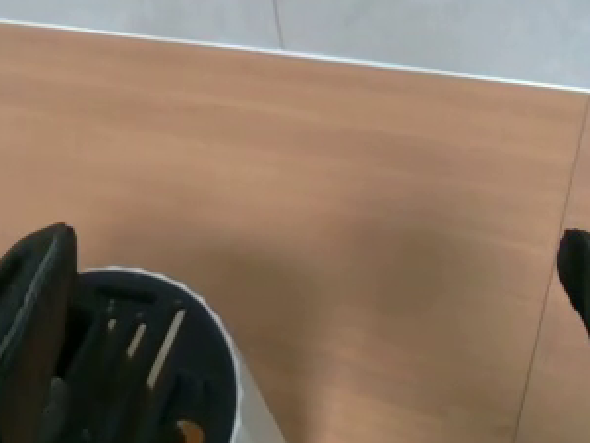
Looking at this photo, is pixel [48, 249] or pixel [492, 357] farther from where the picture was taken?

pixel [492, 357]

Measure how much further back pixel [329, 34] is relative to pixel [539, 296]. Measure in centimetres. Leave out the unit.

19.2

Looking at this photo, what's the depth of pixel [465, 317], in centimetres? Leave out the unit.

47.4

